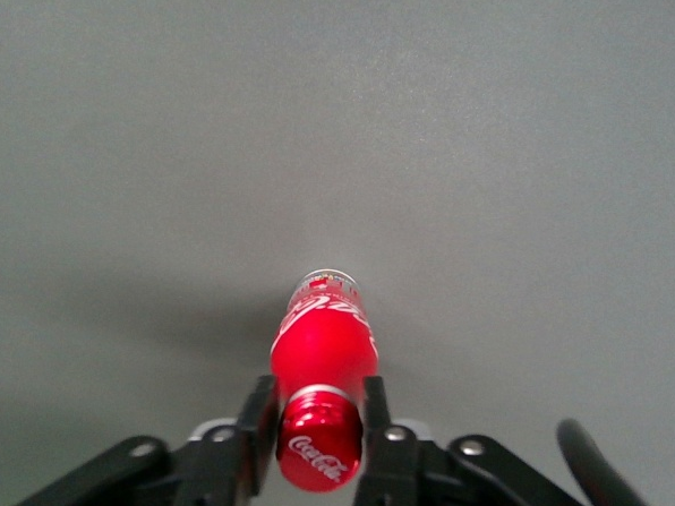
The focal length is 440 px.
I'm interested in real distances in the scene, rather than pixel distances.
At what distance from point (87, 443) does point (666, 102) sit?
19.14 inches

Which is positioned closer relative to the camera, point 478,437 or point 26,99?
point 478,437

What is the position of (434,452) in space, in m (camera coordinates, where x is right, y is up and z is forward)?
(0.024, -0.049, 0.108)

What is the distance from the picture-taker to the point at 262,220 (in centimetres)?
30.5

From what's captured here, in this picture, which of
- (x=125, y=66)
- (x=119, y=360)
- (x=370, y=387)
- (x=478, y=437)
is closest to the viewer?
(x=478, y=437)

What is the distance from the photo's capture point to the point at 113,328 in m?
0.31

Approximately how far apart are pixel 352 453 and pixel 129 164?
25.3 cm

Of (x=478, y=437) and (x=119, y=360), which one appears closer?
(x=478, y=437)

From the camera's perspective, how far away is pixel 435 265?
31.4cm

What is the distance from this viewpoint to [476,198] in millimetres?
309

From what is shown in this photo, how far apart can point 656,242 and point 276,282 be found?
281 mm

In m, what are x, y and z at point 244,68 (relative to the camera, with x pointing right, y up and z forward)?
(-0.063, 0.124, 0.291)

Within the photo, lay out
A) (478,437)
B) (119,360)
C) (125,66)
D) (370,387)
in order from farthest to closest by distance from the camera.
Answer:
(119,360) > (125,66) > (370,387) > (478,437)

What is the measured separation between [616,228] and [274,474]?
0.31 metres

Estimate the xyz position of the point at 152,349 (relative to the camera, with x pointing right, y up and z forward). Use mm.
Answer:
(-133, -69, 315)

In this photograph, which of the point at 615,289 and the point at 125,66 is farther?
the point at 615,289

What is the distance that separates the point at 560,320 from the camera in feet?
1.06

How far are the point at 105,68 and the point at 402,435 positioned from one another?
0.983 ft

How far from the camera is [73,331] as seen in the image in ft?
1.02

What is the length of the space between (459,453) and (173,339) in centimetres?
25.9

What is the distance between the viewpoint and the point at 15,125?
29.1 cm

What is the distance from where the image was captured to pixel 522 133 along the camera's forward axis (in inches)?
11.94

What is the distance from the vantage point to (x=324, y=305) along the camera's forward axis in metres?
0.21
